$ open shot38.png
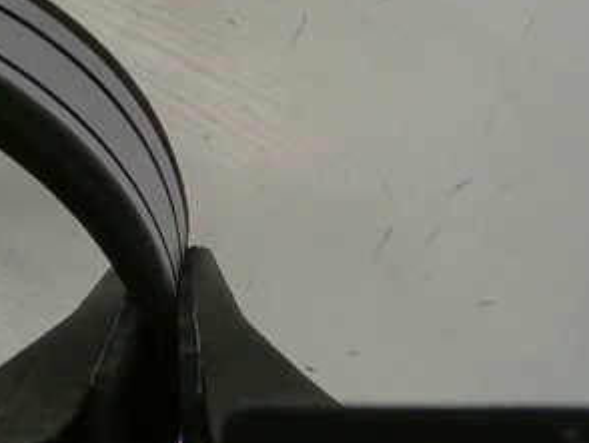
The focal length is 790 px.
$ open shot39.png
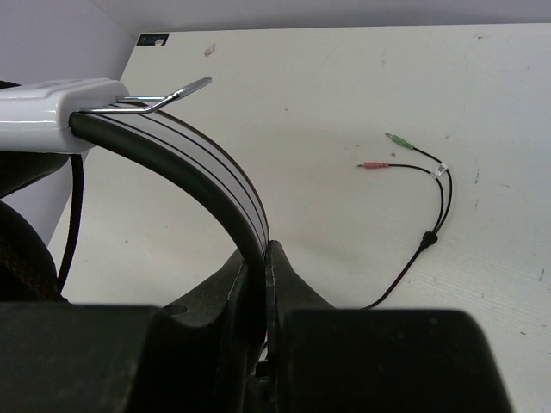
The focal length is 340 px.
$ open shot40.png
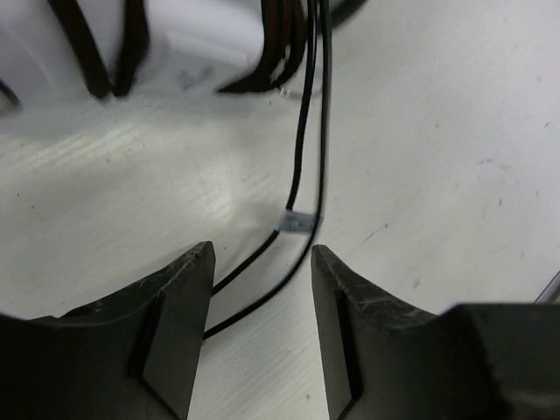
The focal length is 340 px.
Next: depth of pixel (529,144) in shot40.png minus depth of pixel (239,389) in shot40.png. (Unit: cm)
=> Roughly 10 cm farther from the camera.
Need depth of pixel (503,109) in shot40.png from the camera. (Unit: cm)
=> It's roughly 24 cm from the lens.
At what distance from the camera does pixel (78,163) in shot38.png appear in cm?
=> It's 10 cm away.
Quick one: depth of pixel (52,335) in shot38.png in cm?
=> It's roughly 10 cm from the lens.
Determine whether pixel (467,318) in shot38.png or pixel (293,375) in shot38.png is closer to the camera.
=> Should be pixel (293,375) in shot38.png.
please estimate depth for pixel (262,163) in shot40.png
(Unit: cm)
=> Roughly 16 cm.
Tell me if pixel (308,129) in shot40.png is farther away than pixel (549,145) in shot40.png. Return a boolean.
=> False
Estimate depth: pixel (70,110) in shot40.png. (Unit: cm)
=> Depth: 12 cm.
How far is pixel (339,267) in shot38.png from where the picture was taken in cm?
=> The camera is 37 cm from pixel (339,267) in shot38.png.
